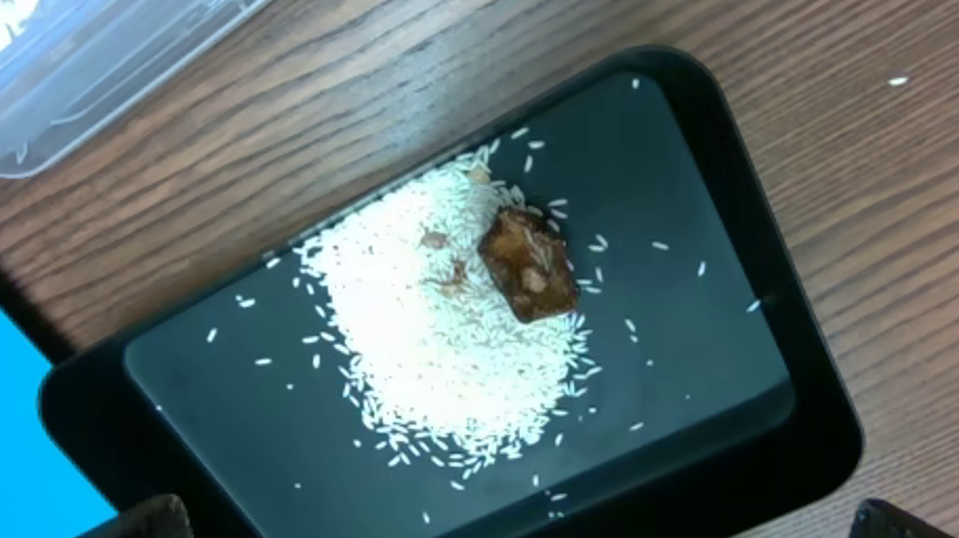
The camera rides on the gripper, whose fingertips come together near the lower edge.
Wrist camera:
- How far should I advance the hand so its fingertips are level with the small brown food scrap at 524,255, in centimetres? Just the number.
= 16.1
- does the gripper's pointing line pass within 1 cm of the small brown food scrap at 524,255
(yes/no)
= No
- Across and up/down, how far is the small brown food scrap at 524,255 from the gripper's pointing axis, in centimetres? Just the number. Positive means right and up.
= [0.2, -2.3]
